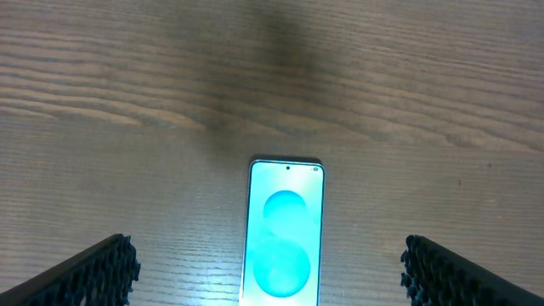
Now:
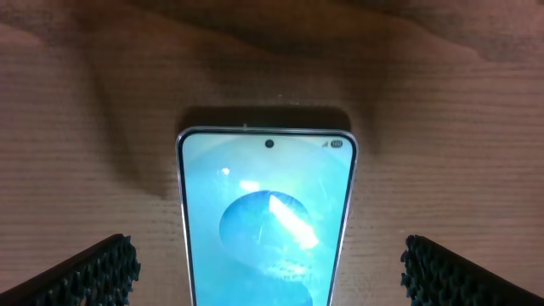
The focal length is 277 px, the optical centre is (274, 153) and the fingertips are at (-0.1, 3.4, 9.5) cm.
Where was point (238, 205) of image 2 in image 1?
[273, 197]
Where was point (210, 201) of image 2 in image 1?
[261, 194]
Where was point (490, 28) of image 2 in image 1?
[372, 128]
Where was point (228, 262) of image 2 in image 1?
[265, 229]
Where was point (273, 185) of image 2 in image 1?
[288, 187]
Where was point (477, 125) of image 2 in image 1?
[379, 167]
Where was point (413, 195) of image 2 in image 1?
[356, 203]
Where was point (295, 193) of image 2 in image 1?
[298, 192]
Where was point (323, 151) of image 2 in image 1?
[310, 172]
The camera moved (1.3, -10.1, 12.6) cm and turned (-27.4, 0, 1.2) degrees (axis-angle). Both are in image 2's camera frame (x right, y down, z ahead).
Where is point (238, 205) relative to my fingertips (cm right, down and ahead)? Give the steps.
In image 1: (273, 197)
Lens distortion: small
Corrected for the turn = (273, 197) rotated by (27.4, 0, -1.2) degrees = (272, 61)
Disparity in y = 61 − 205 = -144 px
Pixels from centre = 61 − 153 = -92 px
Depth = (focal length × move down − pixels from centre × move ahead) / disparity = (277 × (-10.1) − (-92) × 12.6) / (-144) = (-2797.7 − (-1159.2)) / (-144) = -1638.5 / (-144) = 11.4 cm
Right of the camera = (x − centre x) × depth / focal length = (238 − 274) × 11.4 / 277 = -1.5 cm
Down from the camera = (y − centre y) × depth / focal length = (205 − 153) × 11.4 / 277 = 2.1 cm
Offset = (right, down, depth) − fingertips = (-1.5, 2.1, 11.4) − (-0.1, 3.4, 9.5) = (-1.4, -1.3, 1.9) cm
If I closed now, would that point be between the fingertips? no
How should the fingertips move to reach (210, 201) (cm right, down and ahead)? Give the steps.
In image 1: (261, 194)
Lens distortion: small
Corrected for the turn = (261, 194) rotated by (27.4, 0, -1.2) degrees = (260, 58)
Disparity in y = 58 − 201 = -143 px
Pixels from centre = 58 − 153 = -95 px
Depth = (focal length × move down − pixels from centre × move ahead) / disparity = (277 × (-10.1) − (-95) × 12.6) / (-143) = (-2797.7 − (-1197)) / (-143) = -1600.7 / (-143) = 11.2 cm
Right of the camera = (x − centre x) × depth / focal length = (210 − 274) × 11.2 / 277 = -2.6 cm
Down from the camera = (y − centre y) × depth / focal length = (201 − 153) × 11.2 / 277 = 1.9 cm
Offset = (right, down, depth) − fingertips = (-2.6, 1.9, 11.2) − (-0.1, 3.4, 9.5) = (-2.5, -1.5, 1.7) cm
If I closed now, would that point be between the fingertips? no
